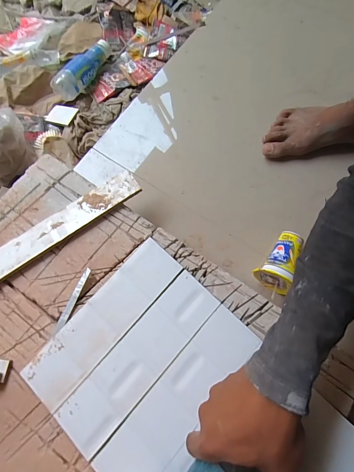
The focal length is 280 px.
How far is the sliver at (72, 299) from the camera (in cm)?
41.7
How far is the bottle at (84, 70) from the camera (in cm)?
69.3
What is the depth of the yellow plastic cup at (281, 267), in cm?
47.1
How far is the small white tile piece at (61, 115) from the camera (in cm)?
66.9
